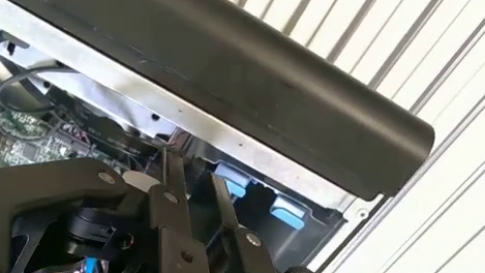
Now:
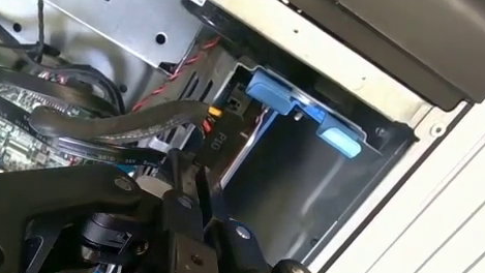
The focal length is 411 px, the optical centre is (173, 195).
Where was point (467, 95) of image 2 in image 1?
[382, 190]
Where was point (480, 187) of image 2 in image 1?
[469, 220]
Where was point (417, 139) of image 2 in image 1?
[346, 220]
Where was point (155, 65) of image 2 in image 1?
[153, 135]
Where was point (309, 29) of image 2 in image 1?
[251, 143]
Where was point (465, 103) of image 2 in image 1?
[382, 196]
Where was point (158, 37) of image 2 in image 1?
[153, 115]
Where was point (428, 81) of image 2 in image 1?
[349, 180]
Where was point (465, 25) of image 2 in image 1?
[375, 140]
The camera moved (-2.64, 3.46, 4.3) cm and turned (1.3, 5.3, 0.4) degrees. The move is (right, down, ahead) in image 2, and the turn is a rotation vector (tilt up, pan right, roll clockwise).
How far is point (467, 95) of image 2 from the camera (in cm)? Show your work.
In image 1: (382, 190)
Lens distortion: too large to triangulate
Depth by eye ≈ 13.2 cm
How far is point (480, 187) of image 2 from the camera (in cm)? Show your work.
In image 1: (469, 220)
Lens distortion: too large to triangulate
Depth by eye ≈ 32.4 cm
